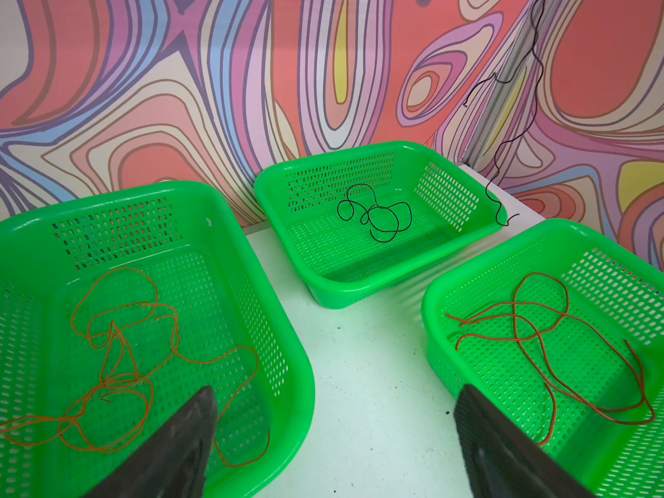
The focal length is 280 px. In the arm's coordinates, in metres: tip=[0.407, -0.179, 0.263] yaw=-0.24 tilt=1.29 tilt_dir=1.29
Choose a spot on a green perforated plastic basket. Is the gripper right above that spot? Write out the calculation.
Green perforated plastic basket: at (346, 265)
Spot straight below the gripper: below the picture
Error right in the picture: about 0.051 m
Error up in the picture: about 0.283 m
Picture right, in the arm's axes = (cos(yaw), sin(yaw)) = (cos(-0.24), sin(-0.24)) = (0.971, -0.238)
Picture up, in the arm's axes = (-sin(yaw), cos(yaw)) = (0.238, 0.971)
Move = error right * picture right + error up * picture up = 0.051 * (0.971, -0.238) + 0.283 * (0.238, 0.971) = (0.117, 0.263) m
Goal = tip + move = (0.407, -0.179) + (0.117, 0.263) = (0.524, 0.084) m
Length of the move = sqrt(0.117^2 + 0.263^2) = 0.288 m
Lined up (within 0.02 m)? 0.288 >= 0.02, so no
